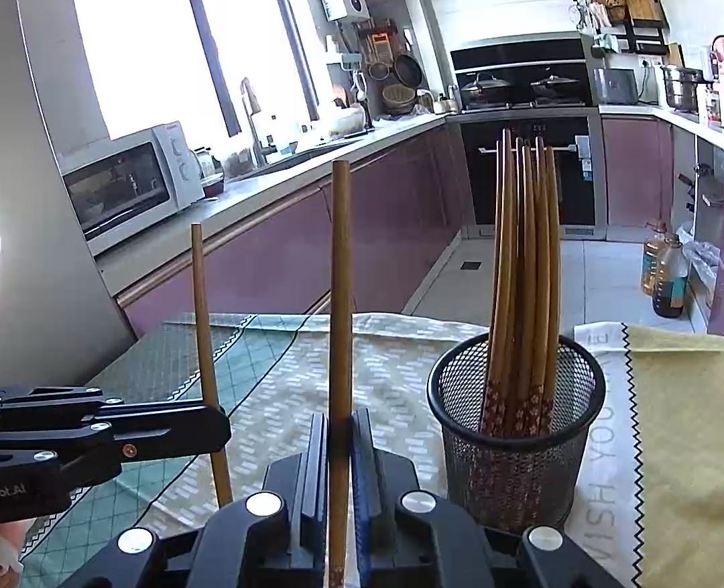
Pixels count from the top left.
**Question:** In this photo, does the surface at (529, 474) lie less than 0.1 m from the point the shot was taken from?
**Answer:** no

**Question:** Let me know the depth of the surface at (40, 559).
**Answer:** roughly 0.205 m

